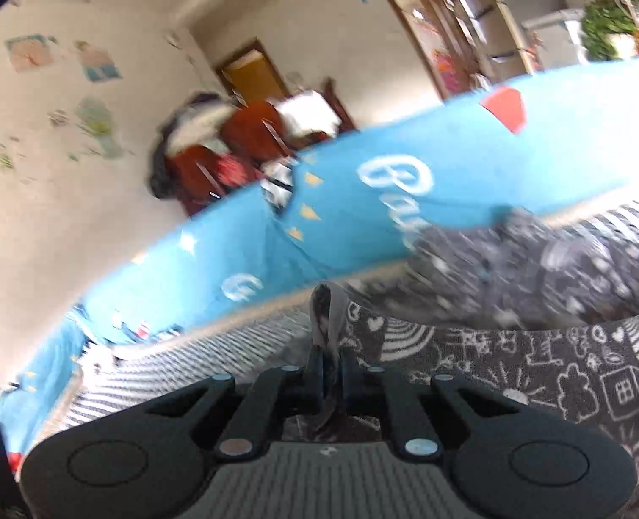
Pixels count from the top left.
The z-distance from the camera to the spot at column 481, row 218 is 0.355m.
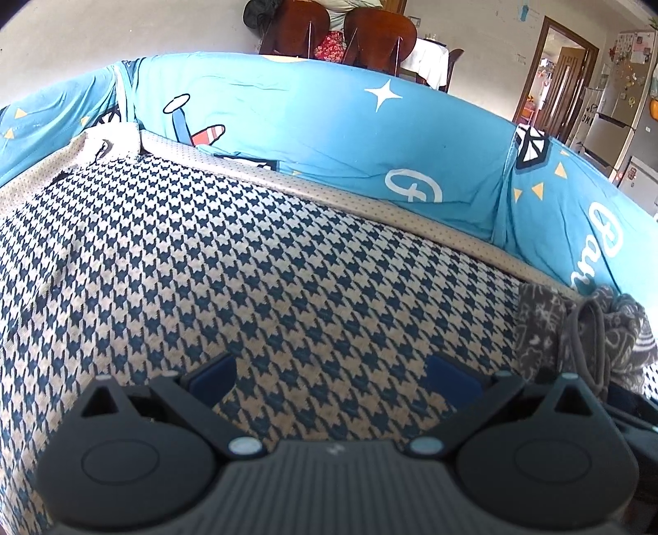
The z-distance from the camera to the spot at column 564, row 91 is 2.676m.
